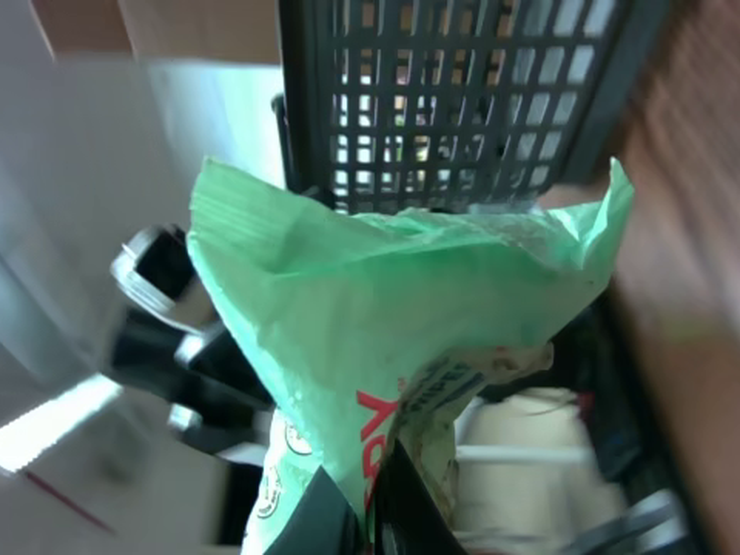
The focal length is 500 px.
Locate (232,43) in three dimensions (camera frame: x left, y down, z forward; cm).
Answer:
(23.6, -40.1, 85.2)

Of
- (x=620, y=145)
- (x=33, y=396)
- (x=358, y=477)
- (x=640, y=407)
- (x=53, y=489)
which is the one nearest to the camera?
(x=358, y=477)

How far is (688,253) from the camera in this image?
1.059 feet

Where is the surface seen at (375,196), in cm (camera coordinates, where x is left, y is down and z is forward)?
(-0.5, -7.3, 45.3)

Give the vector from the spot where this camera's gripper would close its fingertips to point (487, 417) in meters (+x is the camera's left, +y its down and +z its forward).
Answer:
(-0.111, 0.096, 0.374)

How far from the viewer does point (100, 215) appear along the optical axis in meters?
3.146

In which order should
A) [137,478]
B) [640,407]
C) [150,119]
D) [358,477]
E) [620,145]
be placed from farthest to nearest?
[137,478], [150,119], [620,145], [640,407], [358,477]

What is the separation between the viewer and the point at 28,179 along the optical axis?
2.800 meters

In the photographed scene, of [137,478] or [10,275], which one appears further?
[137,478]

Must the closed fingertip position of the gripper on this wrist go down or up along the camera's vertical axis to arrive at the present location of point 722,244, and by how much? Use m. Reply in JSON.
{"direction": "up", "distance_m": 0.054}

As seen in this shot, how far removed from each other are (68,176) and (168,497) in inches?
107.13

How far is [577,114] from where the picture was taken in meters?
0.403

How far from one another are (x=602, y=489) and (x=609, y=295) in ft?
0.511

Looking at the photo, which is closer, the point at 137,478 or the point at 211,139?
the point at 211,139

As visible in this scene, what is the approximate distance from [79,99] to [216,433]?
2802mm

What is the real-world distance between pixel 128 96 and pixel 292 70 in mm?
2713

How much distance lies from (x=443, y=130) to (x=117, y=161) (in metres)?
2.991

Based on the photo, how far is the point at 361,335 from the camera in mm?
83

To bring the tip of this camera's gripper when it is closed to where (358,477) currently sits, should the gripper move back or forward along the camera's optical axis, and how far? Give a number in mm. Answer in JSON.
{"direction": "back", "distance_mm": 19}

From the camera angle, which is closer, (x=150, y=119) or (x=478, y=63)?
(x=478, y=63)

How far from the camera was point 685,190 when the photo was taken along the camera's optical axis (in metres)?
0.327

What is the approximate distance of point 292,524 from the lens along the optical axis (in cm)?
6.2

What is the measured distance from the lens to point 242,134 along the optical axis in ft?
9.156

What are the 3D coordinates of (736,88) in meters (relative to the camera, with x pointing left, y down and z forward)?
(-0.210, -0.108, 0.283)

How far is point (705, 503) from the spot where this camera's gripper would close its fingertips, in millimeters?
312

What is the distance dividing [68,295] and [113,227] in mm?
560

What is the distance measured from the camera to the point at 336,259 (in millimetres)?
89
